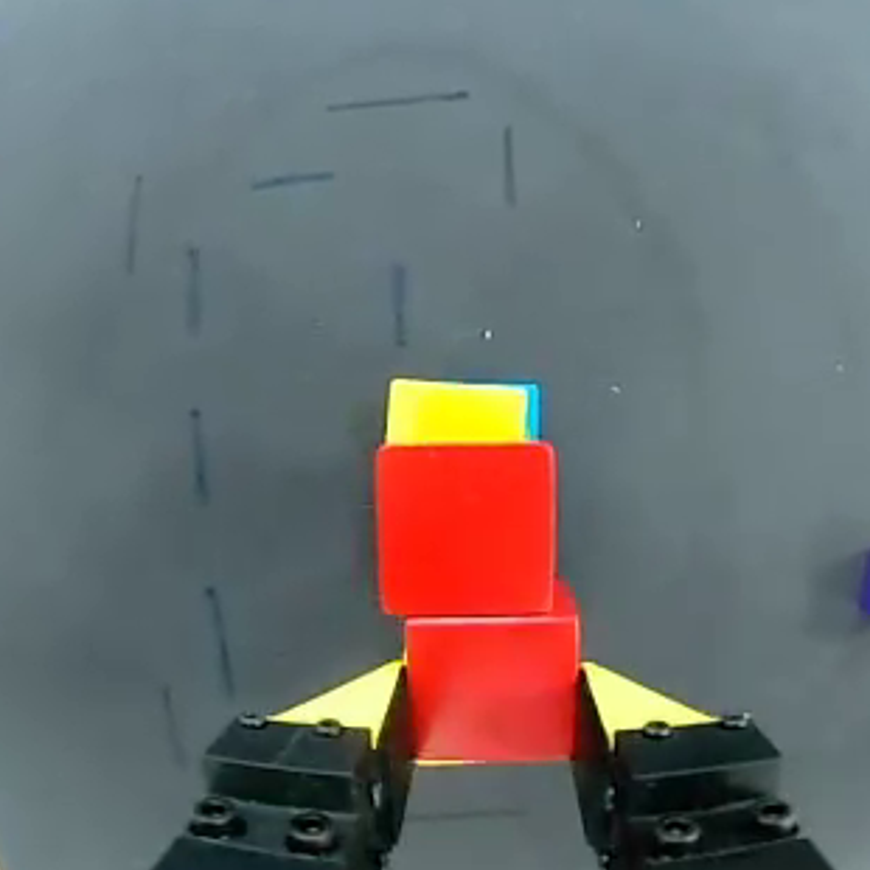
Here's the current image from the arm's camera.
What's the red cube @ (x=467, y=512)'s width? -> 3.0 cm
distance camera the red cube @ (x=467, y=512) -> 9.7 cm
